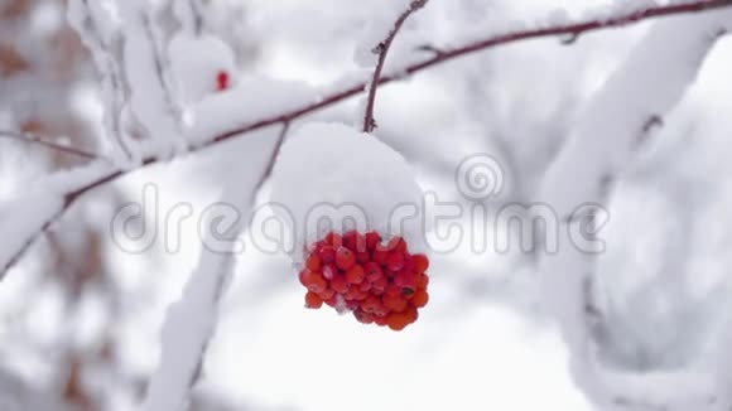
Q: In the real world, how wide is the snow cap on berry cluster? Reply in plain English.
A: About 7.8 cm, judging by the image.
